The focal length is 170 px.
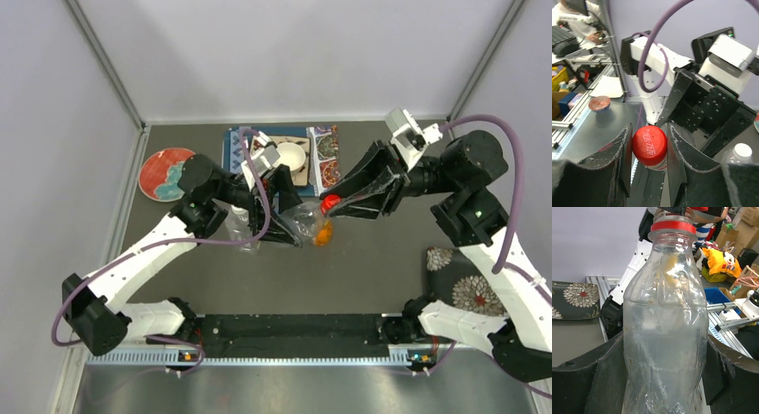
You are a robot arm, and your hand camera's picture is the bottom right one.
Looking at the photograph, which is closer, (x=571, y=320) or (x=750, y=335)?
(x=571, y=320)

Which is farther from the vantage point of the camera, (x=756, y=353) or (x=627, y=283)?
(x=756, y=353)

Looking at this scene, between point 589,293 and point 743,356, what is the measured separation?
27.26 inches

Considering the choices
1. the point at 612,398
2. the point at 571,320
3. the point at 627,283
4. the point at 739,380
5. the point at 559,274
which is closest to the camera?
the point at 739,380

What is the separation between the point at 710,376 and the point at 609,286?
73.1cm

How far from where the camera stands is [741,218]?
3311 millimetres

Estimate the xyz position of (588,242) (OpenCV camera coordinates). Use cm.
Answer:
(-25.8, -26.4, 66.2)

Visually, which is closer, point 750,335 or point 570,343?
point 570,343

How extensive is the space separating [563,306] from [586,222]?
1.022ft

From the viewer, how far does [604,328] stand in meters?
0.609

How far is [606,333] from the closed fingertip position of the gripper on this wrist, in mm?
484

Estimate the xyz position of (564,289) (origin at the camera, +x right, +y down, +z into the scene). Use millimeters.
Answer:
(-352, -81, 663)

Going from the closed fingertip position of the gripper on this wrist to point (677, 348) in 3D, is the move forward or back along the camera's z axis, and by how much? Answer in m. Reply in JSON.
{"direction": "back", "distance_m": 0.057}

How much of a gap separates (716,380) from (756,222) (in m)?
3.992

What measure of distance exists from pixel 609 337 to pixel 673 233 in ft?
1.760

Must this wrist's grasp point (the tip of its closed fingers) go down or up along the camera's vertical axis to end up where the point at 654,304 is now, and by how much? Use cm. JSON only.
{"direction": "up", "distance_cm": 2.2}

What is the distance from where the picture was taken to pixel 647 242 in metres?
0.454

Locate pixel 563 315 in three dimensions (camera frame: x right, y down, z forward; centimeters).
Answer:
(-31.2, 1.6, 58.6)

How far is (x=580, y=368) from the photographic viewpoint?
0.220 ft

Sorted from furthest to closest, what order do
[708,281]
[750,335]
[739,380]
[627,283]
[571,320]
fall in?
[708,281] → [750,335] → [571,320] → [627,283] → [739,380]

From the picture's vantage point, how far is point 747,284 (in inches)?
92.71

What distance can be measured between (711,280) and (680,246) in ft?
9.780

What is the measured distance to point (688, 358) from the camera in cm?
9.4

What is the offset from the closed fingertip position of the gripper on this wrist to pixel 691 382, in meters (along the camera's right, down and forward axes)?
(0.013, 0.023, -0.050)

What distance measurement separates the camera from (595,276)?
31.11 inches

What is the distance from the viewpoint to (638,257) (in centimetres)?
46.5

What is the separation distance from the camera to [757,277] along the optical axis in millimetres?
2310
